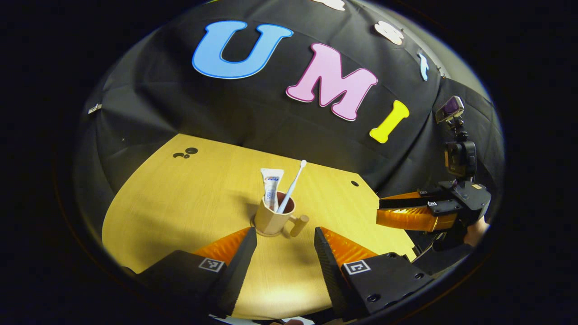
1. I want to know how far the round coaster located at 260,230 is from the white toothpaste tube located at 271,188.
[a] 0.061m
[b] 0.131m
[b]
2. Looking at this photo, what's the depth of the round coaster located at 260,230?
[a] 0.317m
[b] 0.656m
[a]
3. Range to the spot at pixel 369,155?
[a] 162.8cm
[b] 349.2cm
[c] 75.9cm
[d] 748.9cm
[c]
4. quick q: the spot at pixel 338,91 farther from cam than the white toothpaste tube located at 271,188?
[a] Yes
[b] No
[a]
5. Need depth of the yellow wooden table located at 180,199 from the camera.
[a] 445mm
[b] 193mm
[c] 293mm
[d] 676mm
[c]
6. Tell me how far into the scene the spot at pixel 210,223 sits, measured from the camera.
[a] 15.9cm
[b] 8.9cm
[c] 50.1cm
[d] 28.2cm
[d]
